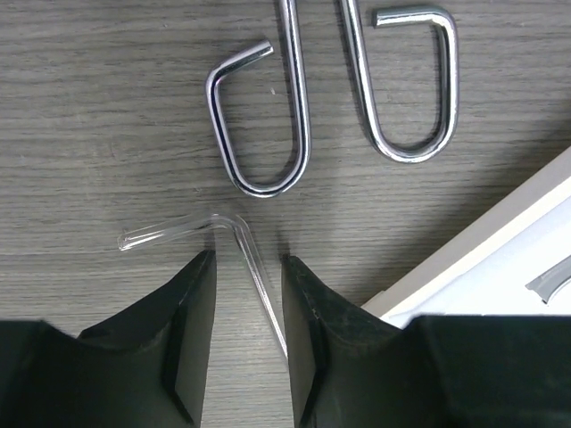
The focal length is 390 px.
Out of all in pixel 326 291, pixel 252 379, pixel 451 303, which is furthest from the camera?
pixel 252 379

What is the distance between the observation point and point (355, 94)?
4.84 inches

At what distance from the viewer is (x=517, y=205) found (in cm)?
13.8

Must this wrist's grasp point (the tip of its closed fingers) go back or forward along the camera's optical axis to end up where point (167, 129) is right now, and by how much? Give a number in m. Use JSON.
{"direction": "back", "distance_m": 0.028}

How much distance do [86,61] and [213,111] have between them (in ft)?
0.13

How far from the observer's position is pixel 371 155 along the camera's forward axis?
0.14 meters

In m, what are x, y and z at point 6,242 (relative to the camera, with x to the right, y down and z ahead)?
(-0.104, 0.011, 0.134)

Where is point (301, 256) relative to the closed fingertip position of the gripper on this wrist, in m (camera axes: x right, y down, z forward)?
(0.022, -0.002, 0.006)

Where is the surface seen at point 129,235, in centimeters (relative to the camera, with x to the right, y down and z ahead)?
(-5.8, 0.8, 13.9)

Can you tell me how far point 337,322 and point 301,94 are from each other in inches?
2.75

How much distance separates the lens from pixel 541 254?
16.2 cm

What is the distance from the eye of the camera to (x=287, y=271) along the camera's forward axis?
0.420ft

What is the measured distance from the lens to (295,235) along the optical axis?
0.15 m

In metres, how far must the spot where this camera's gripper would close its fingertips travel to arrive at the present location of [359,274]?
0.05

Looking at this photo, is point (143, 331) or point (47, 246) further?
point (47, 246)

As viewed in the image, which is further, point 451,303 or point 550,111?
point 451,303

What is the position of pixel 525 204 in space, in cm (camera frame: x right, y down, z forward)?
(8.1, -0.3, 13.7)

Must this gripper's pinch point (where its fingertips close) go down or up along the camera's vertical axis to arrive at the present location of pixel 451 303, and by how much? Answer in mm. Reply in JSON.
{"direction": "down", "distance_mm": 20}

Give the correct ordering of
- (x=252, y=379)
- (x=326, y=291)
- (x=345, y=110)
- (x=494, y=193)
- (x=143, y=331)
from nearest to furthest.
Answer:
(x=143, y=331), (x=326, y=291), (x=345, y=110), (x=494, y=193), (x=252, y=379)

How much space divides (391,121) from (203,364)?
0.315 feet

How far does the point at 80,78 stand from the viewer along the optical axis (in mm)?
109

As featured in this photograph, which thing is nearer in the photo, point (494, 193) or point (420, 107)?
point (420, 107)

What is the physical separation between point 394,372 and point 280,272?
4.65 inches

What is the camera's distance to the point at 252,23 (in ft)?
0.36

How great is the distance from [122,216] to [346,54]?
0.09m

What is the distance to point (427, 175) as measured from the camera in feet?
0.46

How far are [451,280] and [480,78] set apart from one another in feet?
0.25
